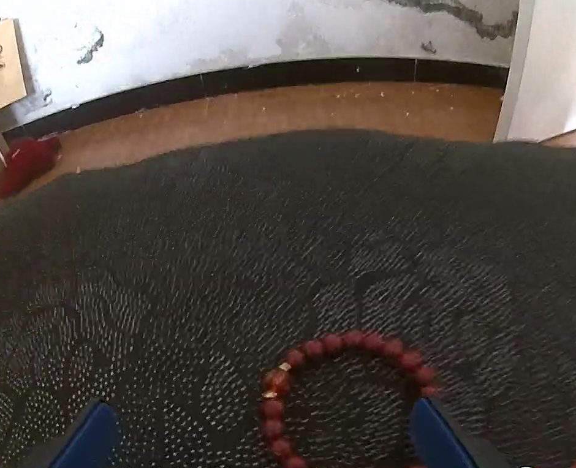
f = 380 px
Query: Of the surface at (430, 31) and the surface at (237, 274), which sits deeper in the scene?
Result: surface at (430, 31)
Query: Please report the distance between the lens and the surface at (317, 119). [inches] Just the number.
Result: 45.3
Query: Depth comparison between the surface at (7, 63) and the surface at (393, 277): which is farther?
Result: surface at (7, 63)
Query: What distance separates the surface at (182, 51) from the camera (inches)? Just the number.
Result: 47.3
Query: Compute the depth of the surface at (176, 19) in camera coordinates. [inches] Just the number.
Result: 43.8
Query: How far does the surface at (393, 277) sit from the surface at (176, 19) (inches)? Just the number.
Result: 51.0
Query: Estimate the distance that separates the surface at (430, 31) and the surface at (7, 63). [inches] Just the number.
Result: 60.1
